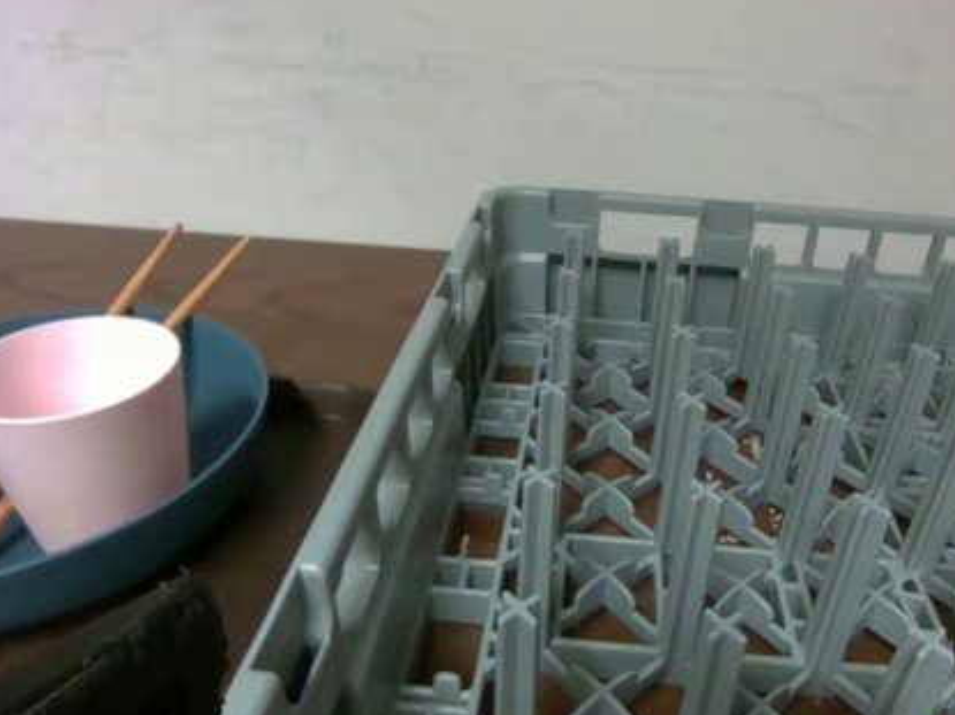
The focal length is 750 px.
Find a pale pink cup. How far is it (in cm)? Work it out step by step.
Pixel: (81, 368)
Endpoints: (40, 324), (135, 516)
Span in pixels = √((135 - 40)² + (516 - 324)²) = 214 px
Actual span ≈ 8.8 cm
Distance from the camera = focal length × actual span / span in pixels = 750 × 8.8 / 214 = 30.8 cm
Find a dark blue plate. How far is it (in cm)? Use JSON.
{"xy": [24, 585], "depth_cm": 24.9}
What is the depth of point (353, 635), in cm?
21.3
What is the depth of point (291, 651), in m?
0.179
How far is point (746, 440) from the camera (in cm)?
40.2
